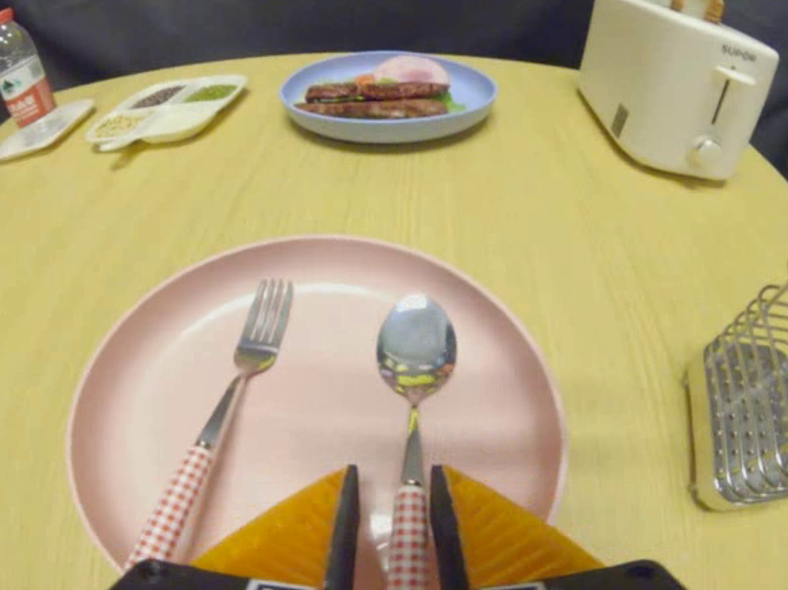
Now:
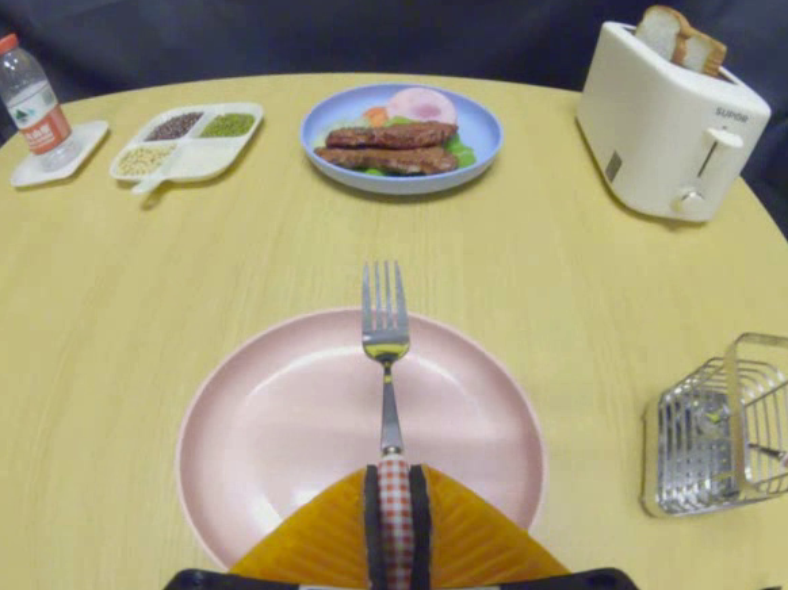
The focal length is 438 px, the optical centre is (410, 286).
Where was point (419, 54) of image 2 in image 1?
[413, 37]
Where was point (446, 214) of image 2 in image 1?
[434, 163]
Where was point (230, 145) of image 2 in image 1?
[209, 107]
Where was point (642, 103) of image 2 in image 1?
[643, 52]
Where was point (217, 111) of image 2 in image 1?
[202, 83]
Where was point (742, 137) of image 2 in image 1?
[754, 76]
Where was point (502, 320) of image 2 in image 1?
[501, 265]
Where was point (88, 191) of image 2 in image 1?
[64, 158]
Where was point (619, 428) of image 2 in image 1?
[654, 389]
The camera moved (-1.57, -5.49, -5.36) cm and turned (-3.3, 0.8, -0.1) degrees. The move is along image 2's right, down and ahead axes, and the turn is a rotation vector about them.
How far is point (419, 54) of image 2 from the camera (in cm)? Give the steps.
In image 1: (413, 37)
Lens distortion: too large to triangulate
Depth by eye: about 60.1 cm
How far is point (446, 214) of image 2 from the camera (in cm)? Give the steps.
In image 1: (434, 163)
Lens distortion: too large to triangulate
Depth by eye: about 37.0 cm
